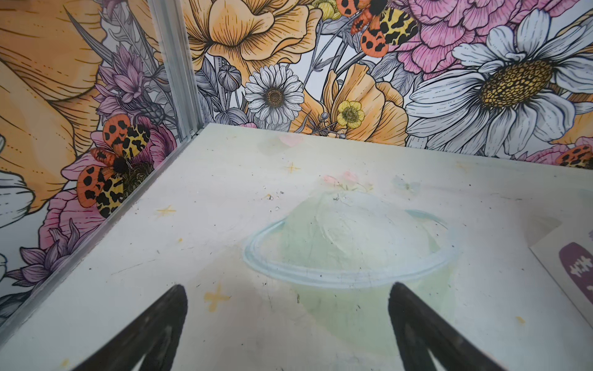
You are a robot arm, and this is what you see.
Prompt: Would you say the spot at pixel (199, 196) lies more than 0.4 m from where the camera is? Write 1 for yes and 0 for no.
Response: 0

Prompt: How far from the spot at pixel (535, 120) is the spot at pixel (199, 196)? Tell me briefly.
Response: The distance is about 0.640 m.

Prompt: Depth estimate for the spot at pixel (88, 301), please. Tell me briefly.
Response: Maybe 0.192 m.

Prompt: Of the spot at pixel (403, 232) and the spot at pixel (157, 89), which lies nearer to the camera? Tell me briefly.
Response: That would be the spot at pixel (403, 232).

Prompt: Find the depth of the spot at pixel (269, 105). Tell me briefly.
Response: 0.464 m.

